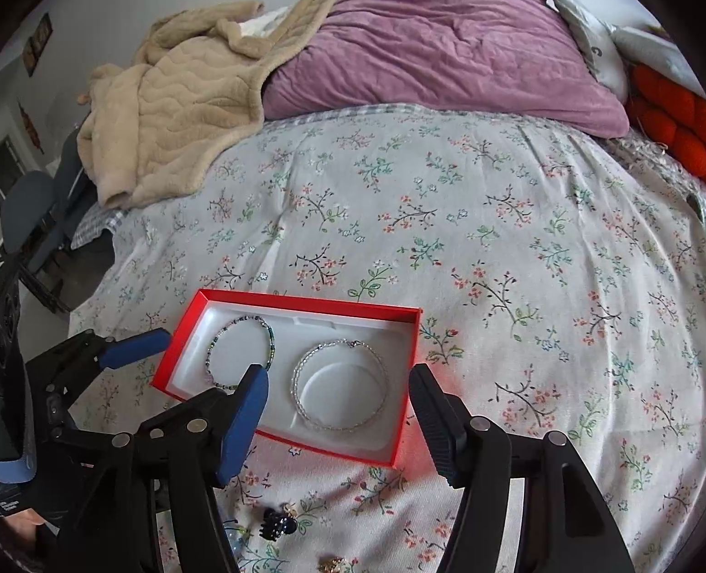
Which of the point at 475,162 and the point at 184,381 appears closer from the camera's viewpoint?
the point at 184,381

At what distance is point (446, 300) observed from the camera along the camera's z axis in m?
0.221

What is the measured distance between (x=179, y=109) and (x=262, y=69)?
26.7 cm

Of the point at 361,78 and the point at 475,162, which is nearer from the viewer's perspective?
the point at 475,162

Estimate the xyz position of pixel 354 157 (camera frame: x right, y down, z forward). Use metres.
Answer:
(0.003, -0.162, 0.324)

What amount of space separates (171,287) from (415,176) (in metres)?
0.324

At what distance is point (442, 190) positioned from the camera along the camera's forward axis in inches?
11.27

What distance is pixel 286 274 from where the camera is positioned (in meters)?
0.273

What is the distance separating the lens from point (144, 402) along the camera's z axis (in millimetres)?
206

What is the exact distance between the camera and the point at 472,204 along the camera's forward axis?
0.270 metres

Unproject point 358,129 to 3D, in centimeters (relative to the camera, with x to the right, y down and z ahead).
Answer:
(1.0, -22.7, 36.0)

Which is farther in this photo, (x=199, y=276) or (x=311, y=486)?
(x=199, y=276)

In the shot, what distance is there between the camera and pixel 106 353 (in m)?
0.139

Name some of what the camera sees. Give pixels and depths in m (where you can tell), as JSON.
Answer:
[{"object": "clear beaded bracelet", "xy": [299, 368]}, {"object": "red box", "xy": [302, 302], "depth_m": 0.188}, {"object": "dark chair", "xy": [33, 217]}, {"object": "purple pillow", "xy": [440, 49]}, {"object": "gold trinket", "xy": [330, 567]}, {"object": "green beaded bracelet", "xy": [270, 332]}]

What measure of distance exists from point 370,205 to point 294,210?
9.0cm

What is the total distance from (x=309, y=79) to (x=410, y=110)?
9.18 inches

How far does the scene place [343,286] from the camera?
250 mm

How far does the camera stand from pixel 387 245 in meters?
0.267
